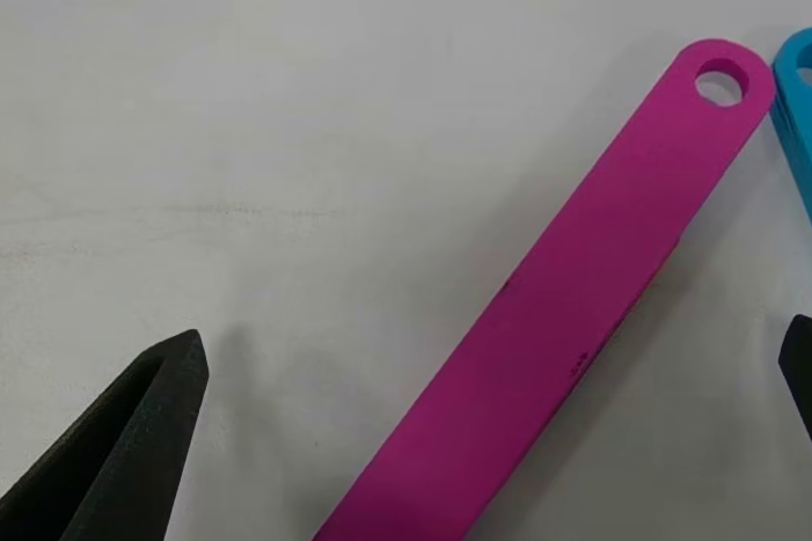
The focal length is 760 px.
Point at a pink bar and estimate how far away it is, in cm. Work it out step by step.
Pixel: (448, 457)
Edges: (483, 312), (577, 380)
Span in pixels = sqrt((577 - 483)^2 + (380 - 312)^2) = 116 px
Real span ≈ 1.9 cm
Distance = focal length * real span / span in pixels = 760 * 1.9 / 116 = 12.4 cm
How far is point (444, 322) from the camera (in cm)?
14.1
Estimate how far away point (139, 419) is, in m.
0.099
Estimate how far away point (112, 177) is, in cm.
15.2
